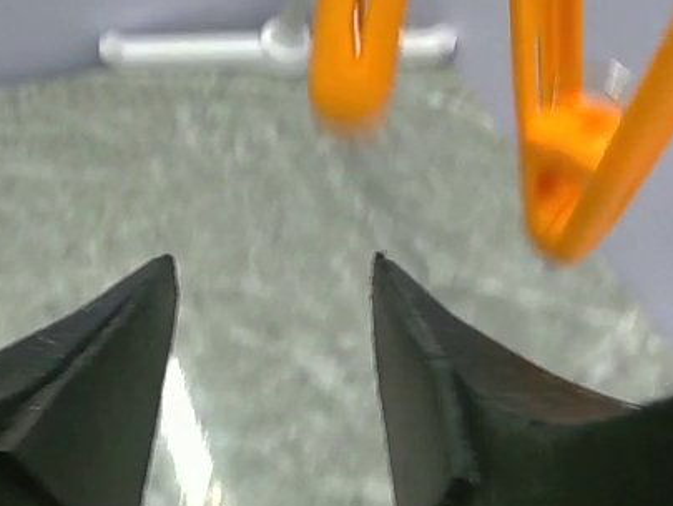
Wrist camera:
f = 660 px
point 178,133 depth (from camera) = 59.9cm
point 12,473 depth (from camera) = 6.6cm
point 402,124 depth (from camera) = 65.9cm
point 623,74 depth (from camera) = 54.4cm
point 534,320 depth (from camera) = 56.2cm
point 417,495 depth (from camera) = 9.7cm
